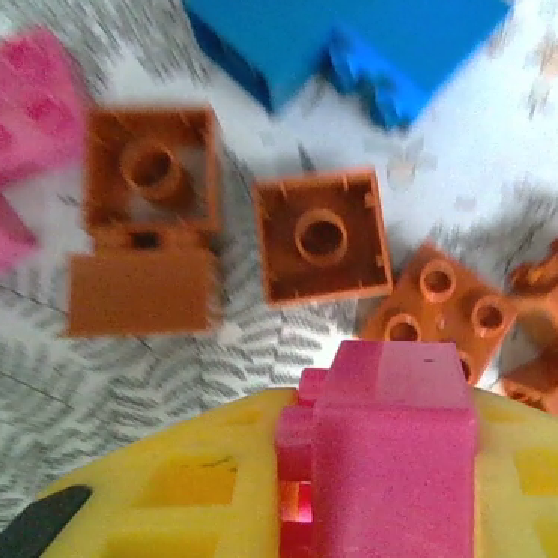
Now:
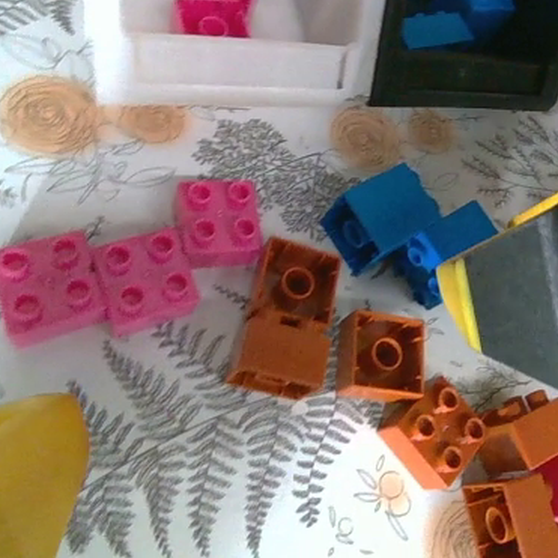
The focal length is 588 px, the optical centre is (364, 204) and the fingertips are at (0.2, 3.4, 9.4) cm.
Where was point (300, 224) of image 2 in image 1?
[170, 63]
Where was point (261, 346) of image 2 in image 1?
[101, 291]
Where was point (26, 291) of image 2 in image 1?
out of view
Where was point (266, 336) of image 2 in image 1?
[108, 273]
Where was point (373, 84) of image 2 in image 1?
out of view
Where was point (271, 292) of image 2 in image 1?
[109, 200]
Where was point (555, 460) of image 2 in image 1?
out of view
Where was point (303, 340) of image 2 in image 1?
[166, 265]
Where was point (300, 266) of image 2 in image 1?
[149, 146]
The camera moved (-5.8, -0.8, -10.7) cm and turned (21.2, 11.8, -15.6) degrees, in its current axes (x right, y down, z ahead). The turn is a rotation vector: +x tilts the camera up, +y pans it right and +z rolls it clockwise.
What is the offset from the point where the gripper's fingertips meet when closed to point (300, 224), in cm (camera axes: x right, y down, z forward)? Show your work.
In image 1: (170, 63)
Lens distortion: small
Without the rotation = (170, 63) rotated by (-21.2, -11.8, 15.6) degrees = (54, 212)
Shift in x = 54 - 300 = -246 px
Pixels from centre = 54 - 364 = -310 px
Depth = (focal length * move right - pixels from centre * move ahead) / shift = (588 * (-5.8) - (-310) * (-10.7)) / (-246) = (-3410.4 - 3317) / (-246) = -6727.4 / (-246) = 27.3 cm
Right of the camera = (x - centre x) * depth / focal length = (300 - 364) * 27.3 / 588 = -3.0 cm
Down from the camera = (y - centre y) * depth / focal length = (224 - 204) * 27.3 / 588 = 0.9 cm
From the fingertips = (right, down, depth) - fingertips = (-3.0, 0.9, 27.3) - (0.2, 3.4, 9.4) = (-3.2, -2.5, 17.9) cm
Between the fingers? no
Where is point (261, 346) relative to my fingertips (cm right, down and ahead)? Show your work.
In image 1: (101, 291)
Lens distortion: small
Without the rotation = (101, 291) rotated by (-21.2, -11.8, 15.6) degrees = (-158, 447)
Shift in x = -158 - 261 = -419 px
Pixels from centre = -158 - 364 = -522 px
Depth = (focal length * move right - pixels from centre * move ahead) / shift = (588 * (-5.8) - (-522) * (-10.7)) / (-419) = (-3410.4 - 5585.4) / (-419) = -8995.8 / (-419) = 21.5 cm
Right of the camera = (x - centre x) * depth / focal length = (261 - 364) * 21.5 / 588 = -3.8 cm
Down from the camera = (y - centre y) * depth / focal length = (346 - 204) * 21.5 / 588 = 5.2 cm
From the fingertips = (right, down, depth) - fingertips = (-3.8, 5.2, 21.5) - (0.2, 3.4, 9.4) = (-4.0, 1.8, 12.1) cm
Between the fingers? no
